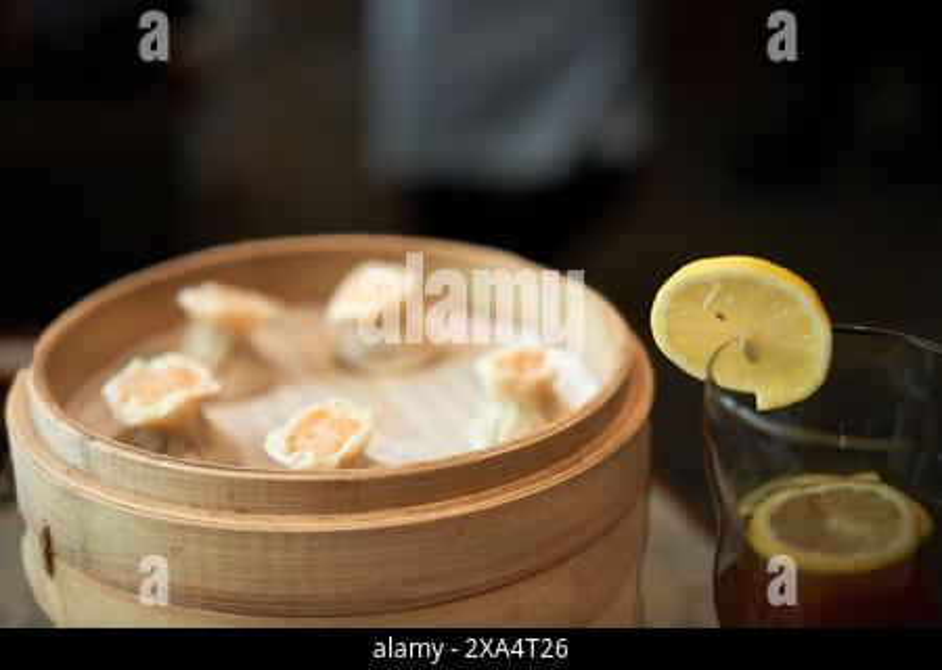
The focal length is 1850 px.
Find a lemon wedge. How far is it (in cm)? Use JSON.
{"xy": [746, 327], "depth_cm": 59.0}
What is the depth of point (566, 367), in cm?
73.5
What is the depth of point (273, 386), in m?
0.750
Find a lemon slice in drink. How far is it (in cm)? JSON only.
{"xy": [836, 526], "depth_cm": 57.1}
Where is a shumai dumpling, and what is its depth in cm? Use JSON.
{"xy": [160, 400], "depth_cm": 67.5}
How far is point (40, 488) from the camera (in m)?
0.617
